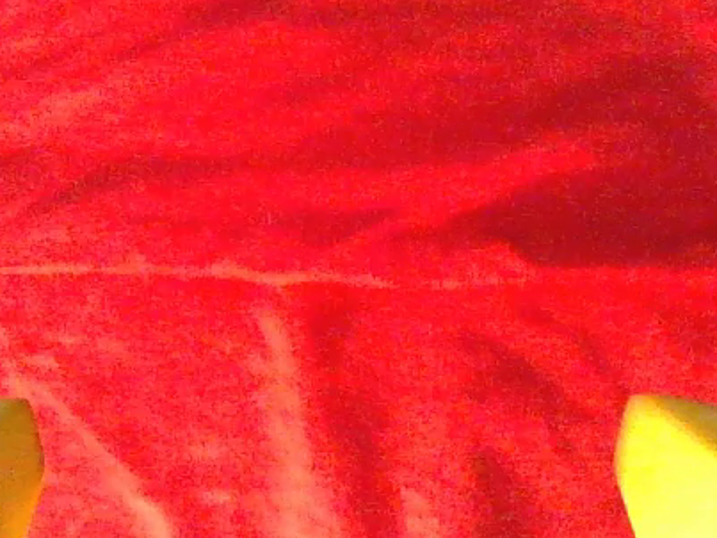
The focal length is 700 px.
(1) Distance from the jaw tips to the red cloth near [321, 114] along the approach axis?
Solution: Approx. 9.3 cm
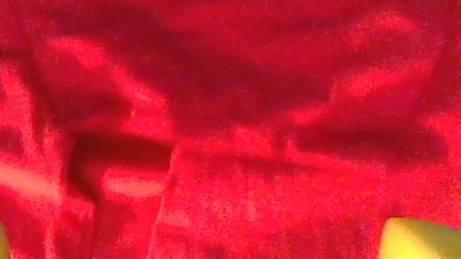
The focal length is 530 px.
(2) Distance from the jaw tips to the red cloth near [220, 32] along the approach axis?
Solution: Approx. 13.0 cm
